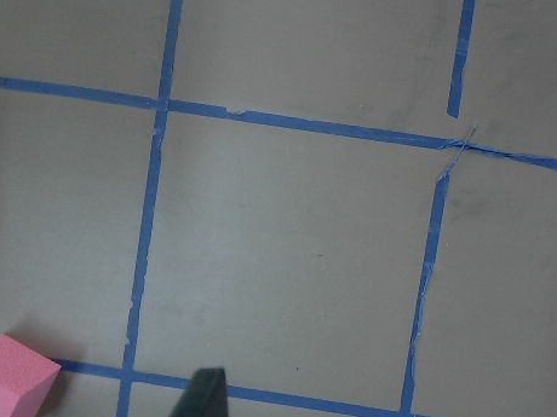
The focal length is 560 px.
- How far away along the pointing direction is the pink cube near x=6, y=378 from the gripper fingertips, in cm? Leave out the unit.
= 26.4
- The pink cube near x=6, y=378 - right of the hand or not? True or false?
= False
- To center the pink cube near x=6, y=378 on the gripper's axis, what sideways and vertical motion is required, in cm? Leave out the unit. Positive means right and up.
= -28.6, -13.0
